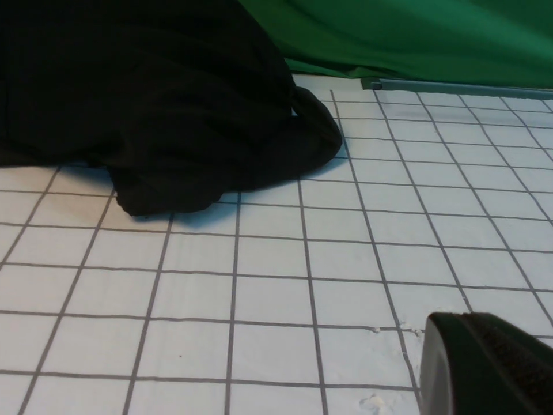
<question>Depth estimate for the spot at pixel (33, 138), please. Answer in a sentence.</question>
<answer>The scene depth at the spot at pixel (33, 138) is 38.7 cm.</answer>
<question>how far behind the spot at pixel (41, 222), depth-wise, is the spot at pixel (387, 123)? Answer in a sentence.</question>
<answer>In this image, the spot at pixel (387, 123) is behind the spot at pixel (41, 222) by roughly 16.8 cm.</answer>
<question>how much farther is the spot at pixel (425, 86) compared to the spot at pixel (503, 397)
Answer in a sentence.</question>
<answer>The distance from the camera to the spot at pixel (425, 86) exceeds that to the spot at pixel (503, 397) by 51.3 cm.</answer>
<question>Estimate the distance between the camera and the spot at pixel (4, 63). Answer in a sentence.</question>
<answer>Seen from the camera, the spot at pixel (4, 63) lies at a depth of 39.6 cm.</answer>
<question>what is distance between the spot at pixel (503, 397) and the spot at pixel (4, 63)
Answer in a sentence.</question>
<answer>From the spot at pixel (503, 397) to the spot at pixel (4, 63) it is 41.9 cm.</answer>
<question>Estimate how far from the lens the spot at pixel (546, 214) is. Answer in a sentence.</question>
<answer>The spot at pixel (546, 214) has a depth from the camera of 41.4 cm.</answer>
